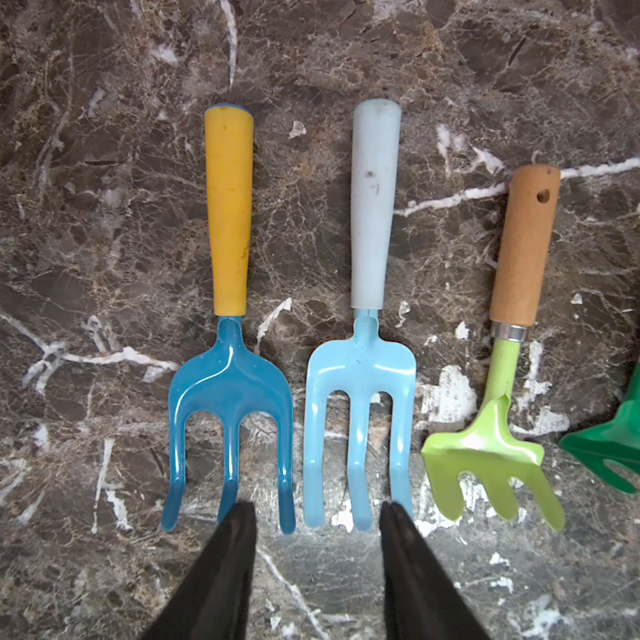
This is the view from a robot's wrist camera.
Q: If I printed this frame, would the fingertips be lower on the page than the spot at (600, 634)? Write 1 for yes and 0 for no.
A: 0.
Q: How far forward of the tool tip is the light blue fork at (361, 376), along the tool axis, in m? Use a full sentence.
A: The light blue fork at (361, 376) lies ahead of the gripper tips, along the gripper axis, by 0.106 m.
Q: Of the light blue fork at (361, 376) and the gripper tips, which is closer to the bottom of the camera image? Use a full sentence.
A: The gripper tips are closer to the bottom edge than the light blue fork at (361, 376).
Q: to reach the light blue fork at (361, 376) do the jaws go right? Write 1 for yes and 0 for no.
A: 1
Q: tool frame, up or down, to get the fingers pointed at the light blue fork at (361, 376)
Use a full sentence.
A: In the gripper's own frame, the vertical direction toward the light blue fork at (361, 376) is down.
